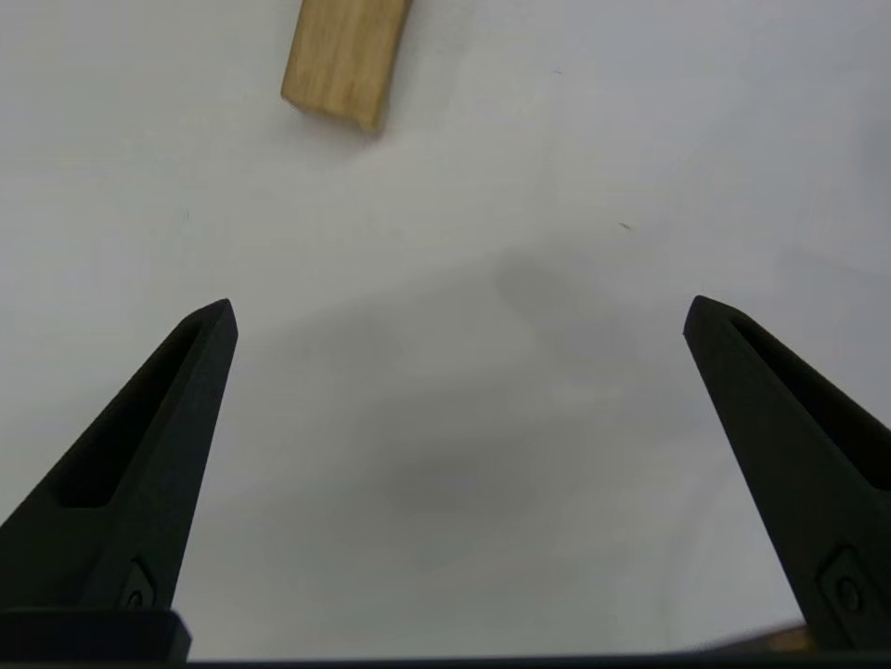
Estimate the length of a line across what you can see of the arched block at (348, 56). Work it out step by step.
Real span ≈ 2.9 cm
Endpoints: (292, 43), (393, 67)
Span in the image = sqrt((393 - 292)^2 + (67 - 43)^2) = 104 px
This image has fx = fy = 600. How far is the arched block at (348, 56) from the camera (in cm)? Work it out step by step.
Distance = focal length * real span / span in the image = 600 * 2.9 / 104 = 16.7 cm
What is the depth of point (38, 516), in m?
0.07
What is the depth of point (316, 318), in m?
0.21
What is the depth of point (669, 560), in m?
0.23
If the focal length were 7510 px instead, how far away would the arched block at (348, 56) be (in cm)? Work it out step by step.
Distance = focal length * real span / span in the image = 7510 * 2.9 / 104 = 209.4 cm
